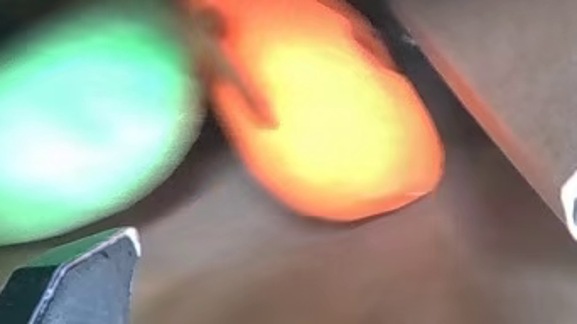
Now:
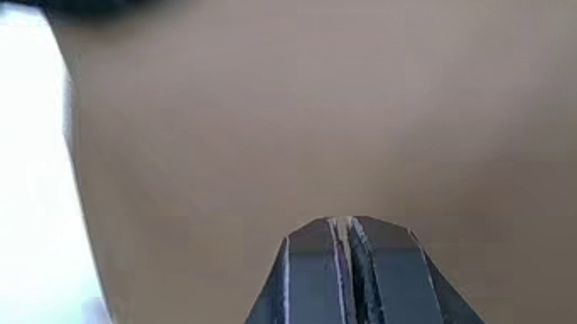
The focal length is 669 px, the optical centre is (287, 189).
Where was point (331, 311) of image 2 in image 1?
moved
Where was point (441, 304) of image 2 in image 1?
on the gripper
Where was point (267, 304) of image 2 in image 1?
on the gripper
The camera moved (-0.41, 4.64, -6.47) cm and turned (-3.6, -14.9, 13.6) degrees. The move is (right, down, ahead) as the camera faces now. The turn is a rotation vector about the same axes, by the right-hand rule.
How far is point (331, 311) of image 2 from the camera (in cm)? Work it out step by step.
Match in image 1: it moved, so can't triangulate
Depth ≈ 7.1 cm
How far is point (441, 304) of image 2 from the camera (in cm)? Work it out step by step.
Match in image 1: it moves with the camera, so can't triangulate
Depth ≈ 7.1 cm
